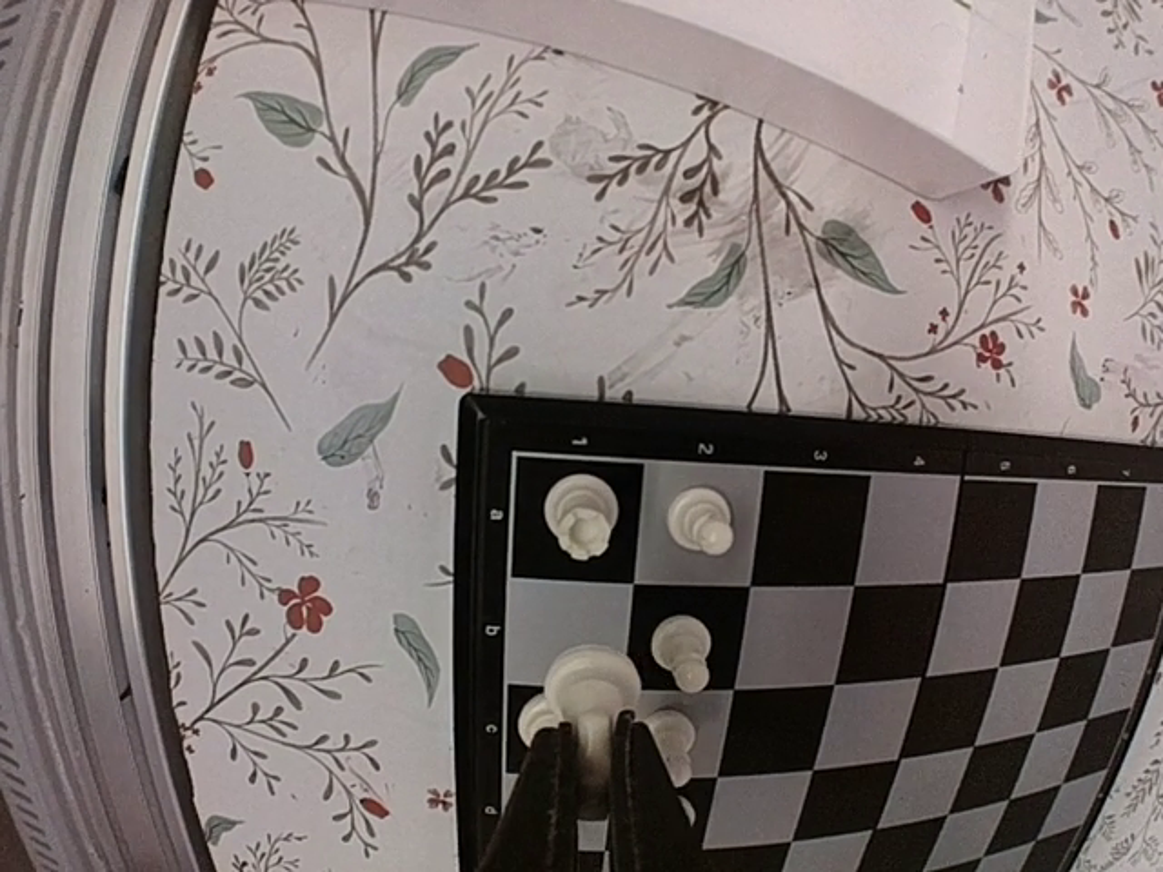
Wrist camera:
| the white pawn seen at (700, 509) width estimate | 0.016 metres |
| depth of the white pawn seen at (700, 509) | 0.149 metres |
